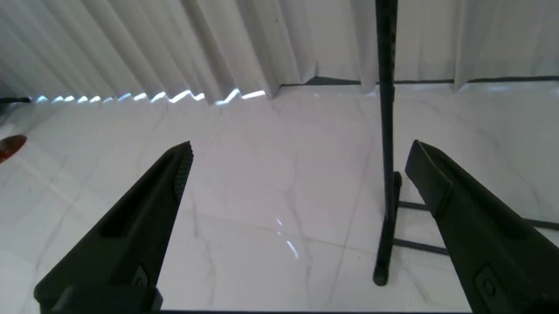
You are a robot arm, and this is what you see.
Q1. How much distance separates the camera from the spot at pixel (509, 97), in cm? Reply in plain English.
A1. The spot at pixel (509, 97) appears at a camera distance of 113.9 cm.

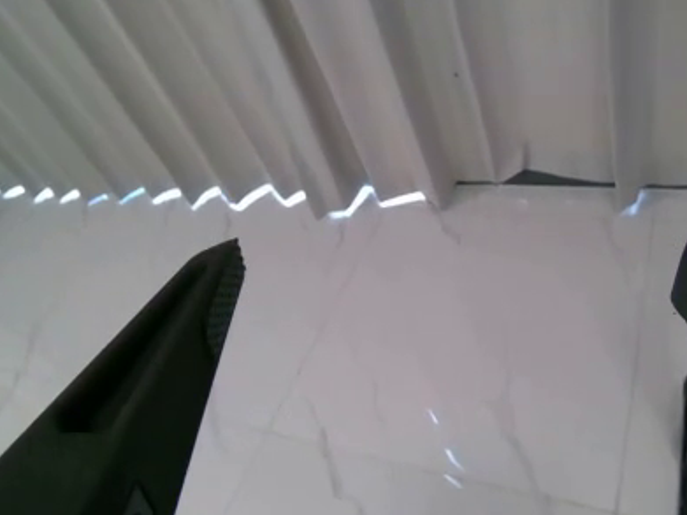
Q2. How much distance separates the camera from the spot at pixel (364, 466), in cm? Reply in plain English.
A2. The spot at pixel (364, 466) appears at a camera distance of 122.1 cm.

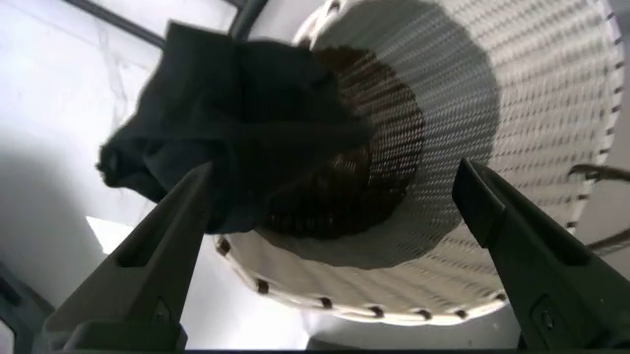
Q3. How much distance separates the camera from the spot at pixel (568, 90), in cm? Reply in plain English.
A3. The spot at pixel (568, 90) appears at a camera distance of 42.7 cm.

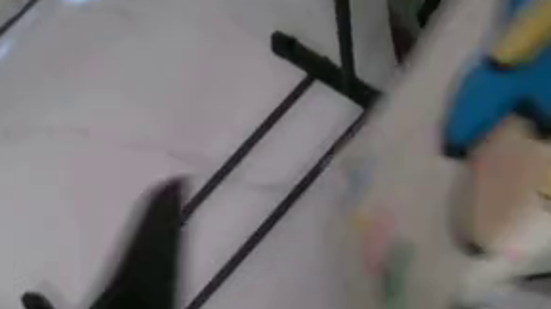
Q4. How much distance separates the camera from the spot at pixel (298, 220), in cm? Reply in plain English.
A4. The spot at pixel (298, 220) appears at a camera distance of 114.9 cm.

